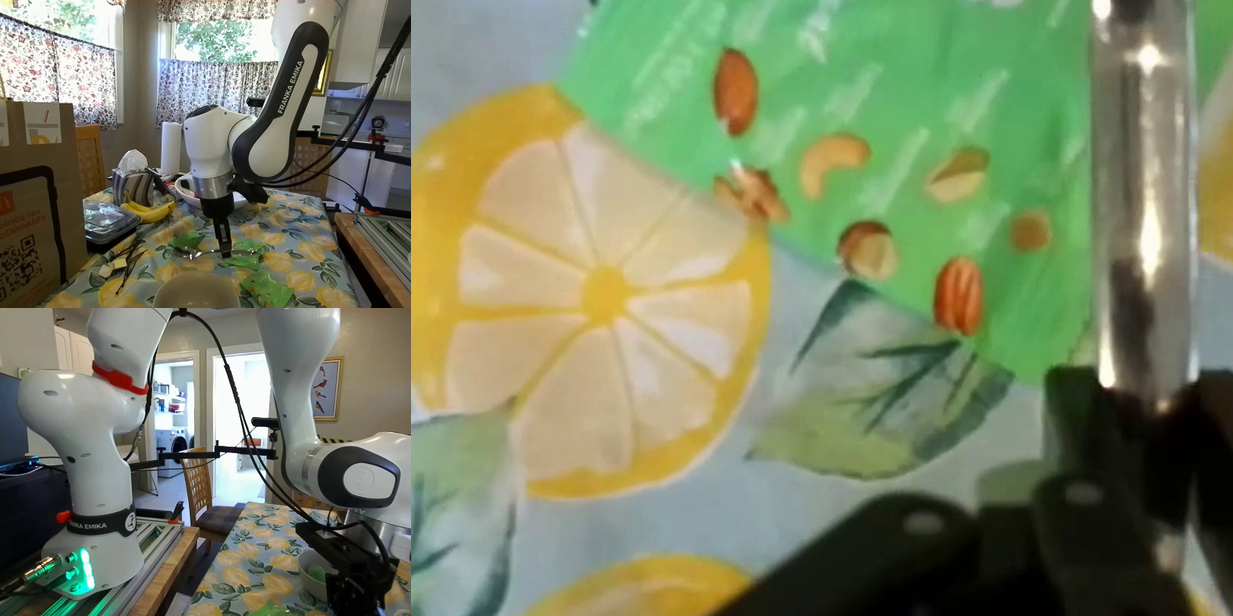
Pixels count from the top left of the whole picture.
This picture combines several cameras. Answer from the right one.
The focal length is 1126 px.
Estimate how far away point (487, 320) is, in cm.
21.3
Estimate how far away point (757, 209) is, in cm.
19.7
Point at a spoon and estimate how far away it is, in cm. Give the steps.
Location: (1144, 154)
Endpoints: (1093, 162), (1196, 162)
Apparent span = 1196 - 1093 = 103 px
Real span ~ 1.4 cm
Distance from the camera = focal length * real span / apparent span = 1126 * 1.4 / 103 = 15.3 cm
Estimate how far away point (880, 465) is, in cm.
21.3
